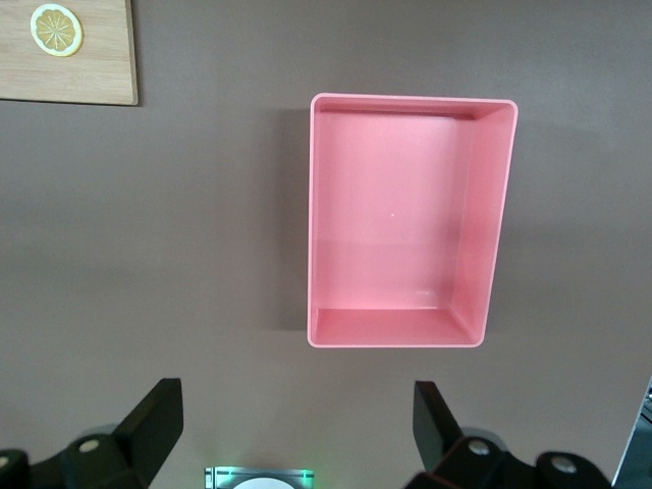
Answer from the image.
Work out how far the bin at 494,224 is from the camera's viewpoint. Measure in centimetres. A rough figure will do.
50 centimeters
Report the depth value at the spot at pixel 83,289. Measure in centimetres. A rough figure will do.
60 centimeters
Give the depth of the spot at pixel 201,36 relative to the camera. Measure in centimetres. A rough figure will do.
51 centimeters
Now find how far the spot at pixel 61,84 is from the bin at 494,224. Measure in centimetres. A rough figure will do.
59 centimeters
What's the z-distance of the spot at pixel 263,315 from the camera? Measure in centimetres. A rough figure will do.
62 centimeters
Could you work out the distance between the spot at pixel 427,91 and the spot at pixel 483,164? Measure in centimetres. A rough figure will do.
13 centimeters
